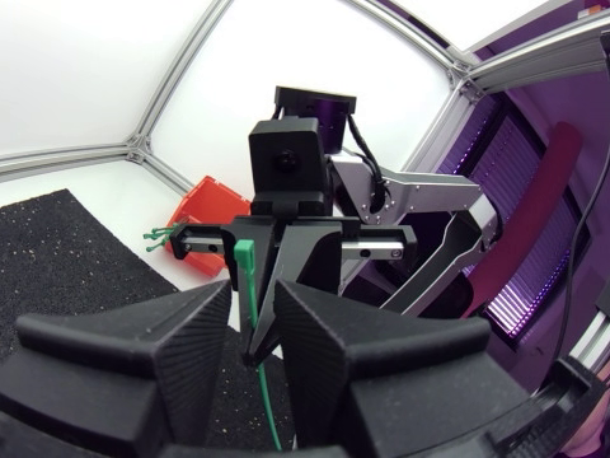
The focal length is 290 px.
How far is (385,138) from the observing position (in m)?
0.738

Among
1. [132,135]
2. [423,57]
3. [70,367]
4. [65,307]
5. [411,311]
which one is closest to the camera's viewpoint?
[70,367]

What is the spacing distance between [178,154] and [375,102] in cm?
59.1

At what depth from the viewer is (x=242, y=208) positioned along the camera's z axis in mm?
699

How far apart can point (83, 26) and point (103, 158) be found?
38.2 centimetres

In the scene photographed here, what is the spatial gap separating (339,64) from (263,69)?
211 mm

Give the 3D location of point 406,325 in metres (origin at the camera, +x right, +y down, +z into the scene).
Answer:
(0.020, 0.018, 0.051)

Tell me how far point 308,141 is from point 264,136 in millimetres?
26

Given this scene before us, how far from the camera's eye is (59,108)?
39.7 centimetres

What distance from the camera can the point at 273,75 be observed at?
2.311 ft

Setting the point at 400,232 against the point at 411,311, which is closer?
the point at 400,232

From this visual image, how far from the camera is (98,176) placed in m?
0.560

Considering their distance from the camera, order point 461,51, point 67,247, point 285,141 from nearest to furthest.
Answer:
1. point 285,141
2. point 67,247
3. point 461,51

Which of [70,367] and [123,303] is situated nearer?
[70,367]

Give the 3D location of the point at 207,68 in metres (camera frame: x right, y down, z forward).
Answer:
(-0.265, -0.464, 0.702)

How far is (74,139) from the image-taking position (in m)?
0.500

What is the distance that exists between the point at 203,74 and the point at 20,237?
655 millimetres

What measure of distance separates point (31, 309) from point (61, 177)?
1.219 feet

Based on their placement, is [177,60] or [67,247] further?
[177,60]

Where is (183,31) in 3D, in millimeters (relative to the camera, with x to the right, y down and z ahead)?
(-314, -549, 609)

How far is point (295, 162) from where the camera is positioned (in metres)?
0.176

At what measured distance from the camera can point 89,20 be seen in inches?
12.49

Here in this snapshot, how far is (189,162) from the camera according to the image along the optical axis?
31.02 inches
